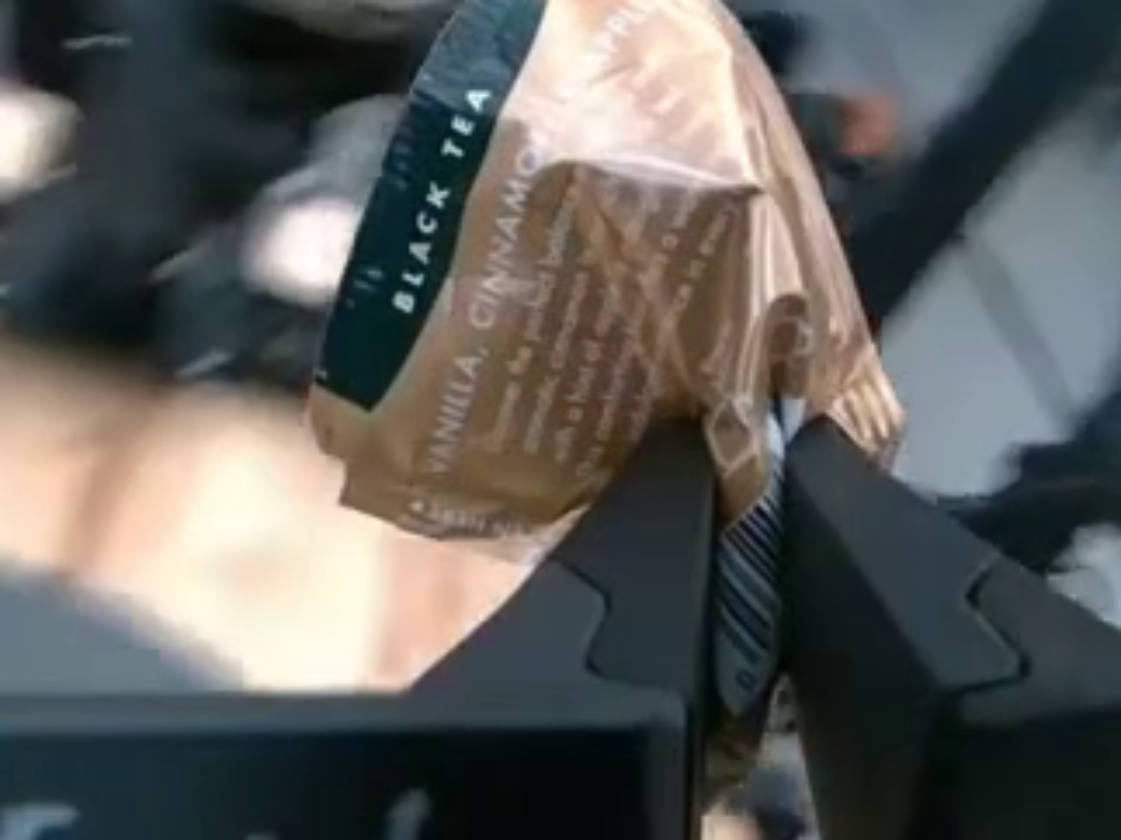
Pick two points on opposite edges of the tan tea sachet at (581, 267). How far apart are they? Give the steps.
Real size ~ 5.4 cm
Edges: (385, 159), (895, 442)
Apparent size = sqrt((895 - 385)**2 + (442 - 159)**2) = 583 px
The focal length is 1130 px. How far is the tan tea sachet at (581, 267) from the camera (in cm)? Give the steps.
Depth = focal length * real size / apparent size = 1130 * 5.4 / 583 = 10.5 cm
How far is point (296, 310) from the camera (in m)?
0.638
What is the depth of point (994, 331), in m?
3.371
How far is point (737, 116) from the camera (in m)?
0.102
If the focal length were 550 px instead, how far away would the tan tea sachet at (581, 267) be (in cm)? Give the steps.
Depth = focal length * real size / apparent size = 550 * 5.4 / 583 = 5.1 cm
